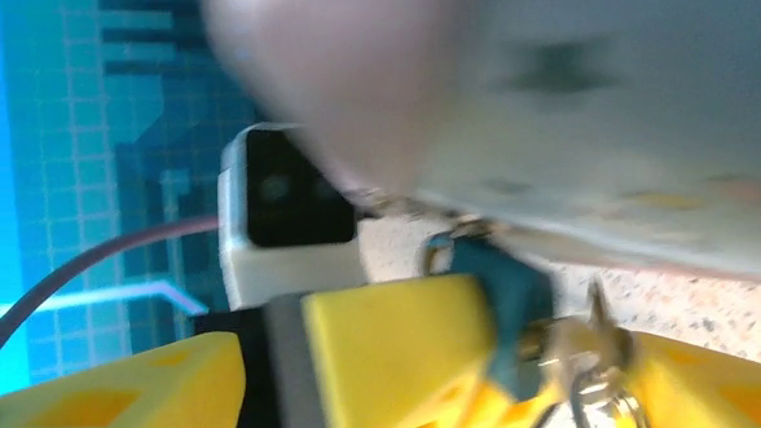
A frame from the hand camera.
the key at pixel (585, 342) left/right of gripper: Right
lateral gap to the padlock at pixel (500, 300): Right 14 millimetres
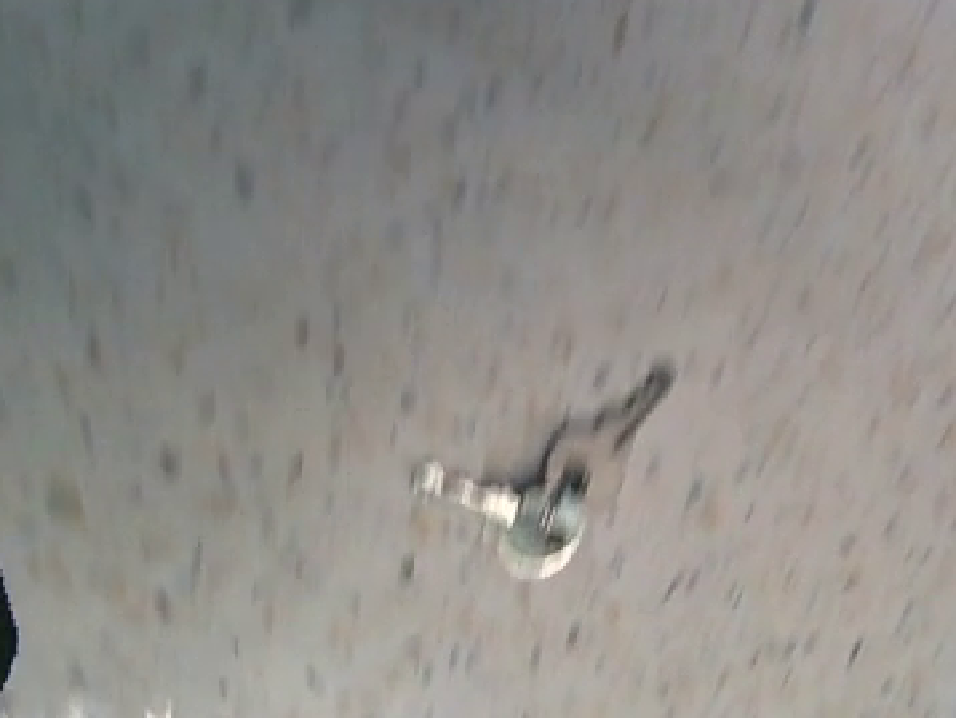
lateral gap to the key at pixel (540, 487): Right 5 millimetres
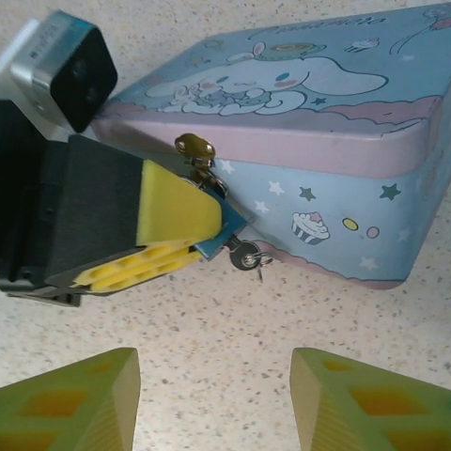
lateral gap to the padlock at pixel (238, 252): Right 11 millimetres
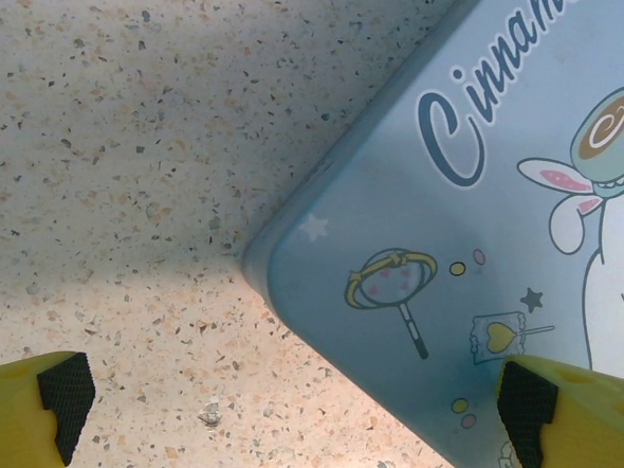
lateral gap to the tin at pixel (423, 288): Right 30 millimetres
